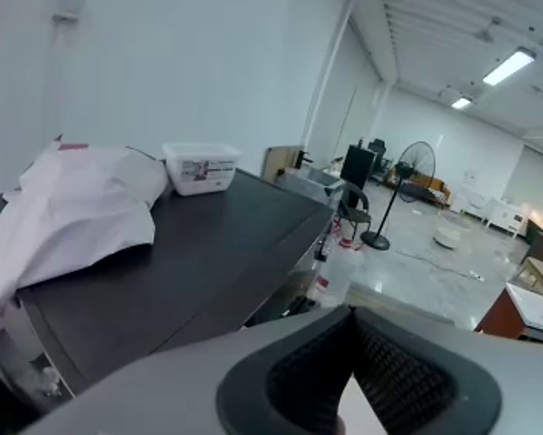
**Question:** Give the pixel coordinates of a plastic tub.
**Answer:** (200, 165)

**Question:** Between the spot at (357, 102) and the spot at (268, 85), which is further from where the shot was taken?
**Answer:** spot at (357, 102)

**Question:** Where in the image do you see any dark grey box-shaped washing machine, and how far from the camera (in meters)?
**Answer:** not in view

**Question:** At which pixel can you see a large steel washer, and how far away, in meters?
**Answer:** large steel washer not found

